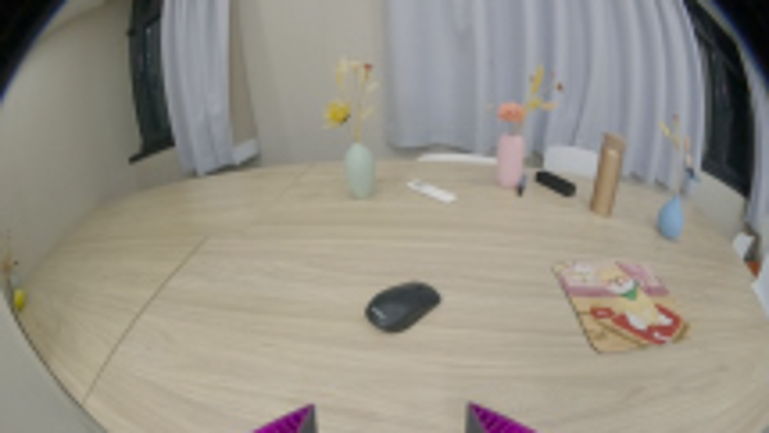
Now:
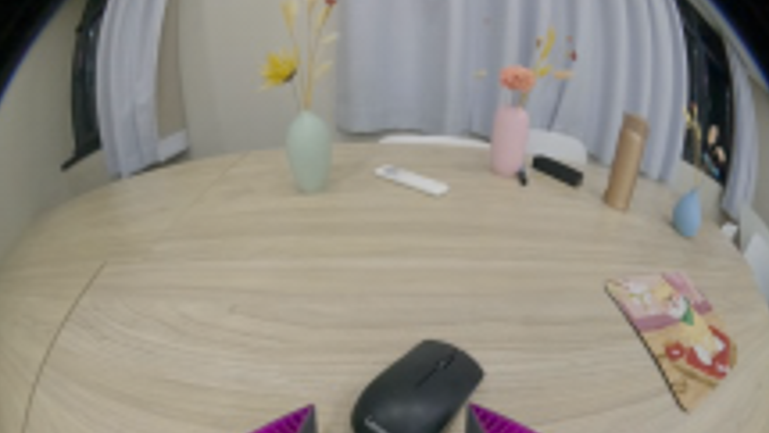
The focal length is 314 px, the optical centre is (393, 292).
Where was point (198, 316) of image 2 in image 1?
[286, 268]
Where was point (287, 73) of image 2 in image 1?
[343, 117]
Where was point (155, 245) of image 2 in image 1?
[249, 227]
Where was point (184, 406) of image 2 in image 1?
[276, 309]
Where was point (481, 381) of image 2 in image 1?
[438, 303]
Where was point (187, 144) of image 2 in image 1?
[258, 150]
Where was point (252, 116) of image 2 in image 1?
[314, 129]
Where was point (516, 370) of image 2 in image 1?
[464, 302]
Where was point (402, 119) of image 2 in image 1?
[441, 137]
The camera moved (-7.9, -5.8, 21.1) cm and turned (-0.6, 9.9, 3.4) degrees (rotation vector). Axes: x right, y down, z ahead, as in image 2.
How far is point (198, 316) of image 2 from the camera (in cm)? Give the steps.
Match in image 1: (286, 268)
Lens distortion: too large to triangulate
Depth ≈ 27.3 cm
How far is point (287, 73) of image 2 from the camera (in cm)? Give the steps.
Match in image 1: (343, 117)
Lens distortion: too large to triangulate
Depth ≈ 34.6 cm
